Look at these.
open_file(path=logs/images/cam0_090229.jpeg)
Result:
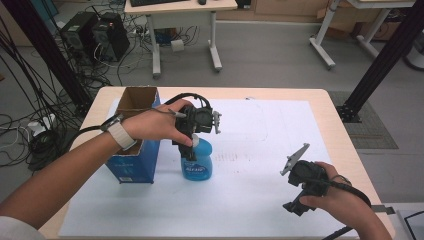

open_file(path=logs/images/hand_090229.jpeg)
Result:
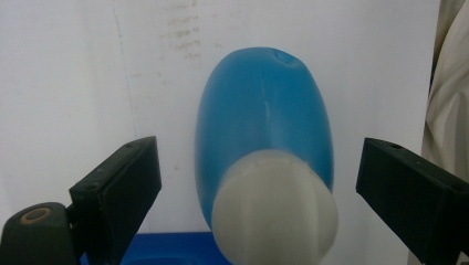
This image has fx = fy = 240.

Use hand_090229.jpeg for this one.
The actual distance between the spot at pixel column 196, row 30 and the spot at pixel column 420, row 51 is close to 214mm.
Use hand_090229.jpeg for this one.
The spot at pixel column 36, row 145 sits 252mm from the camera.
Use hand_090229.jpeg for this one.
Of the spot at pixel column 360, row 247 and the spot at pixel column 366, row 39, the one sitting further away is the spot at pixel column 360, row 247.
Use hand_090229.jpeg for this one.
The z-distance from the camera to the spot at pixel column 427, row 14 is 220mm.
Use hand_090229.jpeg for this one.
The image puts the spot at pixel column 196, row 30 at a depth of 225mm.
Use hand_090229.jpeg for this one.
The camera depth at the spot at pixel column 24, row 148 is 253mm.
